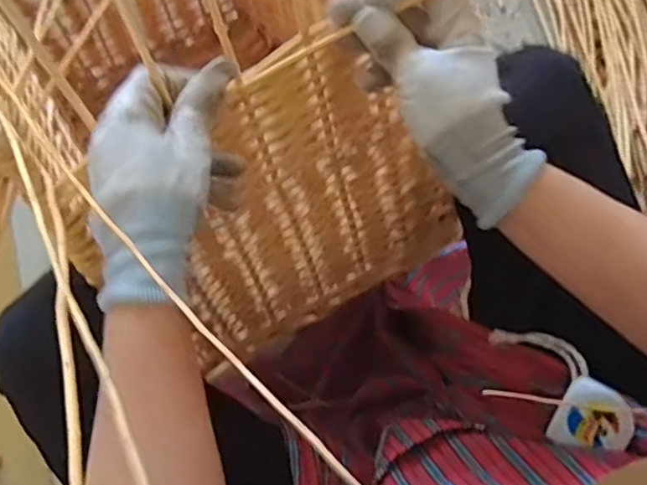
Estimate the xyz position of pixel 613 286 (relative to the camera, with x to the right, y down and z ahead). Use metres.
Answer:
(0.182, 0.028, 0.406)

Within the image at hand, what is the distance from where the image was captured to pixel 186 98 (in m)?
0.405

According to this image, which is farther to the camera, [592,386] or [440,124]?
[592,386]

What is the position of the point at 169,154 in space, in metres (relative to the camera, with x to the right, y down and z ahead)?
(-0.094, -0.053, 0.380)

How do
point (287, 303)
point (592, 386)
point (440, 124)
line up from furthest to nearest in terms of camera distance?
1. point (287, 303)
2. point (592, 386)
3. point (440, 124)

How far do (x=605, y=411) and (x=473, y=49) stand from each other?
0.913 ft

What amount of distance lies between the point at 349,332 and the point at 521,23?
1.838 feet

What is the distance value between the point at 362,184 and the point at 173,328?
265 mm

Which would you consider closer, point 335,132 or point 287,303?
point 335,132

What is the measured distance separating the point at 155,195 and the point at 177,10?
0.665 meters

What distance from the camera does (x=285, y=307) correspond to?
63.8 cm

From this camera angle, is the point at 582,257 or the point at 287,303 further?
the point at 287,303

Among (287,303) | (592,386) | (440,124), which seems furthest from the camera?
(287,303)

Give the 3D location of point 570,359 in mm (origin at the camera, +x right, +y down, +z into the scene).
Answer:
(186, 89, 488)

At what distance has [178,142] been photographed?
0.388 metres

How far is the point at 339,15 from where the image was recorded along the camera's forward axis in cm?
41.8

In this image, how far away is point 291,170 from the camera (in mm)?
520

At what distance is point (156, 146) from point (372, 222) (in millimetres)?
280

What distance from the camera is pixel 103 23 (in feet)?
2.979

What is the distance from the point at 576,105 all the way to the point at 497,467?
28.8cm

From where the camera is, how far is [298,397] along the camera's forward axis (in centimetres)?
85.1

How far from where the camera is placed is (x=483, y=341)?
532 mm

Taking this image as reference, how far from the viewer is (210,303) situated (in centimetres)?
57.7
